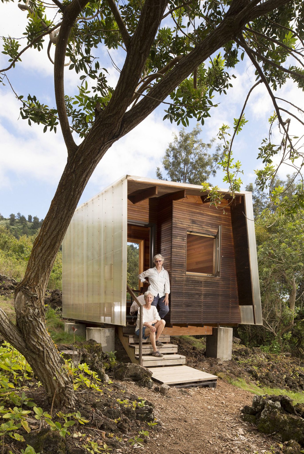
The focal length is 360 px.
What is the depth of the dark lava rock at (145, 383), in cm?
543.0
